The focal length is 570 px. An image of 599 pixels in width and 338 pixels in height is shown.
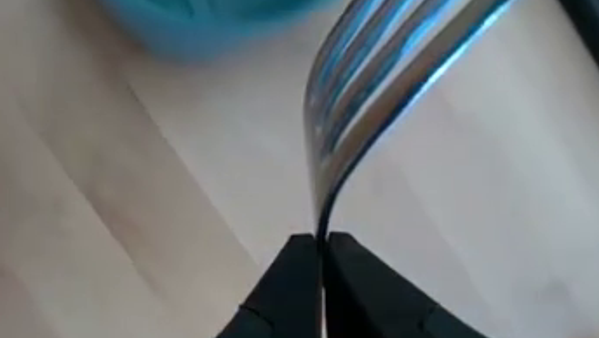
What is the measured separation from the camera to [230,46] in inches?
10.86

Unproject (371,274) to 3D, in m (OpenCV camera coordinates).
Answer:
(0.011, 0.016, 0.087)

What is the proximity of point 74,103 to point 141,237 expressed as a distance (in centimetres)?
7.1

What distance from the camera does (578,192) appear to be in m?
0.343

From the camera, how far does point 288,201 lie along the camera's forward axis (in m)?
0.289

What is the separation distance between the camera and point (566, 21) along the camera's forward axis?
1.145 feet

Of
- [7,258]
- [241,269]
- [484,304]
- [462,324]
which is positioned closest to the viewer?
[462,324]

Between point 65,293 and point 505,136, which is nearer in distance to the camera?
point 65,293

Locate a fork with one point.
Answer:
(434, 6)

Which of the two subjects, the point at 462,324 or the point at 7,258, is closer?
the point at 462,324

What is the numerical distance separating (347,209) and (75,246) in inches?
5.35

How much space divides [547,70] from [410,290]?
0.300m

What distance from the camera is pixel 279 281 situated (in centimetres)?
8.4

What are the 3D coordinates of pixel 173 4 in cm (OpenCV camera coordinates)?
(-6.2, -8.1, 27.4)

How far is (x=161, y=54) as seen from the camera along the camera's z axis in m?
0.273

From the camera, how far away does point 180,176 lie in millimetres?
273

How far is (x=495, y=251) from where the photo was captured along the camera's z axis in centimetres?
32.3

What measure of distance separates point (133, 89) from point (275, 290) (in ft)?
0.690
